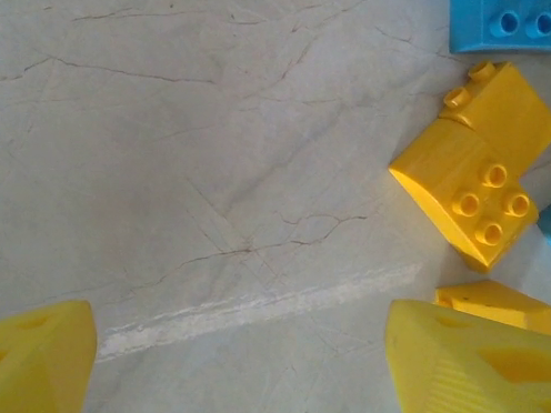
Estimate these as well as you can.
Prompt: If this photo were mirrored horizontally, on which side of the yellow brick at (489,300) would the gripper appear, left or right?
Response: right

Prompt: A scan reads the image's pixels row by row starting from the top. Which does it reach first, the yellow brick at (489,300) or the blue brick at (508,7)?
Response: the blue brick

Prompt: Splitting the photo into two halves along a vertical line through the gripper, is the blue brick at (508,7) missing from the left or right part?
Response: left

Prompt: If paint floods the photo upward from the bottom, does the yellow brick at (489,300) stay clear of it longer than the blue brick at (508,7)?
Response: no

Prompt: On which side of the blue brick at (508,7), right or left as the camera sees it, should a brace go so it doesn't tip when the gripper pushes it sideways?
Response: right

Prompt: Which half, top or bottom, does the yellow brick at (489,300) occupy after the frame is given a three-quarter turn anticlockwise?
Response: bottom

